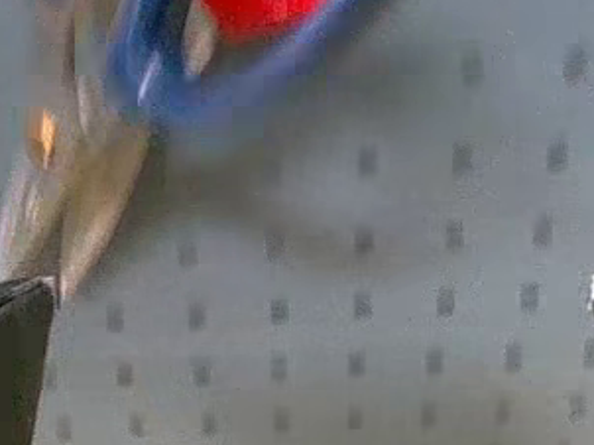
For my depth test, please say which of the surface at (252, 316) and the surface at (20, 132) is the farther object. The surface at (252, 316)
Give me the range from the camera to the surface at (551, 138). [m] 0.196 m
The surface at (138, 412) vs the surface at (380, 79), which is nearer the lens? The surface at (380, 79)
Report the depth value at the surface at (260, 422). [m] 0.254 m
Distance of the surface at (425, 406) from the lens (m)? 0.252 m
